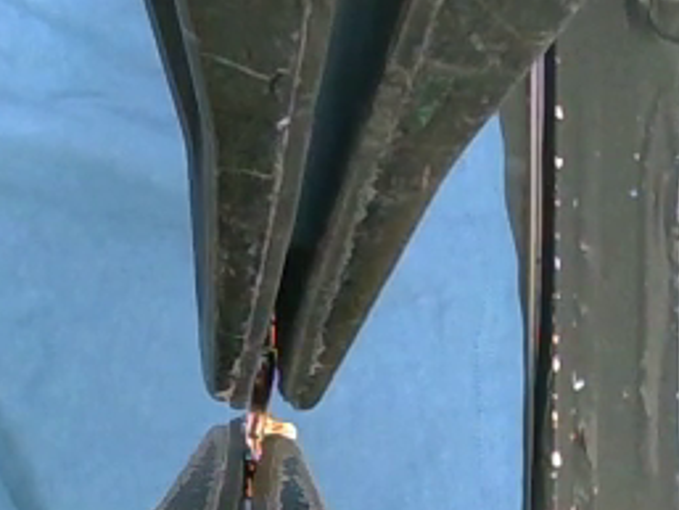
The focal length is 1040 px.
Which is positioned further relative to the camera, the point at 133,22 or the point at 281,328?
the point at 133,22

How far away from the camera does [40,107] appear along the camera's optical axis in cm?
35.8

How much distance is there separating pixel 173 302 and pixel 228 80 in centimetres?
28.8

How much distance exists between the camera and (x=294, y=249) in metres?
0.112

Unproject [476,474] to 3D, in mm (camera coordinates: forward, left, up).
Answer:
(403, -54, -86)

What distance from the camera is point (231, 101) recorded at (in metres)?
0.090

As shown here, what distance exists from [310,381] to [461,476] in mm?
294

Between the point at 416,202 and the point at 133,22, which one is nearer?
the point at 416,202

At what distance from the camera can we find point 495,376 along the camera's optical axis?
1.341 ft

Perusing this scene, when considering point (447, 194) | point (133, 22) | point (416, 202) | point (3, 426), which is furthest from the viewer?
point (447, 194)

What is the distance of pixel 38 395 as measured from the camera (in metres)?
0.353

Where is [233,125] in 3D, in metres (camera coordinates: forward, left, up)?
(0.092, 0.009, 0.011)

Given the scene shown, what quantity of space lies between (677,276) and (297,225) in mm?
363

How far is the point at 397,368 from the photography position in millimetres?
396

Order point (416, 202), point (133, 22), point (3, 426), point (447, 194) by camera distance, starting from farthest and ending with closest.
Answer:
point (447, 194)
point (133, 22)
point (3, 426)
point (416, 202)

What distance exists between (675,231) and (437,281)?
11.3cm

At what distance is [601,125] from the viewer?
43.8cm

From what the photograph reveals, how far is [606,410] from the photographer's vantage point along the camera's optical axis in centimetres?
42.7

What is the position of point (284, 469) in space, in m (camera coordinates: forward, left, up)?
(0.124, 0.007, -0.026)

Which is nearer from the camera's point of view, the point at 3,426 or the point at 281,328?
the point at 281,328

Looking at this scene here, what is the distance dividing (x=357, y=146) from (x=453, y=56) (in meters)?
0.013

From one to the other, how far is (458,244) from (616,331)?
0.268 ft

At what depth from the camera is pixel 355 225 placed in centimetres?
10.4
